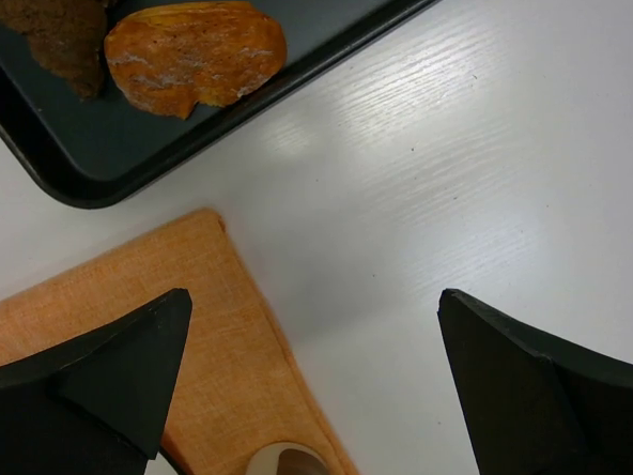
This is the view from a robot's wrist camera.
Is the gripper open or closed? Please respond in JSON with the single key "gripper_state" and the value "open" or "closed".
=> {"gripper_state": "open"}
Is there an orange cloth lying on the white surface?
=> Yes, there is.
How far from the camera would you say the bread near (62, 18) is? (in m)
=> Roughly 0.222m from the viewpoint.
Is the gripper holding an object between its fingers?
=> No, there is nothing held between the gripper's fingers.
